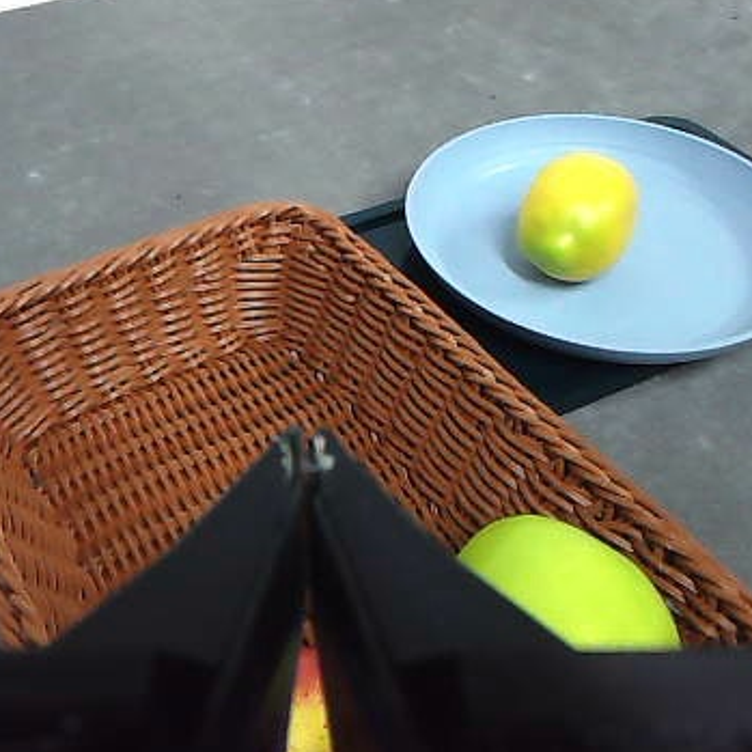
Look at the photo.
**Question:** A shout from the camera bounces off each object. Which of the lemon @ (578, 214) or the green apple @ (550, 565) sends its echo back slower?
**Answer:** the lemon

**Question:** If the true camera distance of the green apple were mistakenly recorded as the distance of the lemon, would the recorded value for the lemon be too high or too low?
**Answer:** too low

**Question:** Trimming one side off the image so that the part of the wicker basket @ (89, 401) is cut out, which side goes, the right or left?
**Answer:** left

